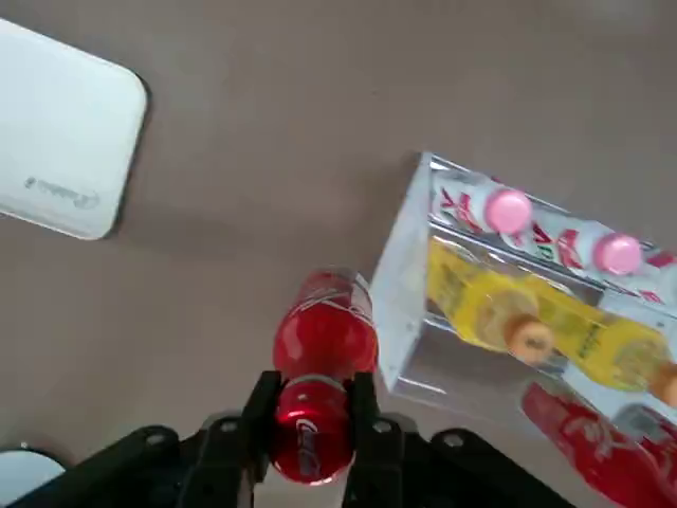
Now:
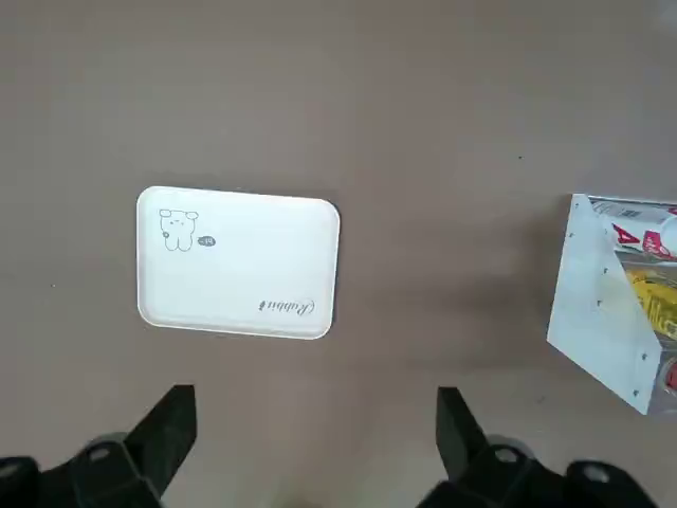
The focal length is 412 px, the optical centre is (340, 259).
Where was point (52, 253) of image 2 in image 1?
out of view
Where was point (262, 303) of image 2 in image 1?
[31, 179]
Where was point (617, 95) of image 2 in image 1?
[493, 57]
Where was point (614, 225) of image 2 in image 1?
[441, 188]
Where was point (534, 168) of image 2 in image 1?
[388, 112]
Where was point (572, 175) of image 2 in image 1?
[427, 132]
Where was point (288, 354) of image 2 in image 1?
[55, 251]
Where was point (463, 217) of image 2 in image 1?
[297, 144]
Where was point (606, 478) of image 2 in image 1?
on the gripper
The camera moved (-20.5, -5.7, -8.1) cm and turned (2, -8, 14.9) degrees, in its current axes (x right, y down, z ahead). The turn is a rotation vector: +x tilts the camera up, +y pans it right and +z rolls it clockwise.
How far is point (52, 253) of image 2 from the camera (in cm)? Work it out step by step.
Match in image 1: out of view, so can't triangulate
Depth ≈ 64.2 cm
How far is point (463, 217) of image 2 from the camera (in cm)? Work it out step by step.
Match in image 1: (297, 144)
Lens distortion: small
Corrected for the turn = (297, 144) rotated by (-2, 8, -14.9) degrees = (328, 167)
Shift in x = 328 - 463 = -135 px
Pixels from centre = 328 - 340 = -12 px
Depth = (focal length * move right - pixels from centre * move ahead) / shift = (412 * (-20.5) - (-12) * (-8.1)) / (-135) = (-8446 - 97.2) / (-135) = -8543.2 / (-135) = 63.3 cm
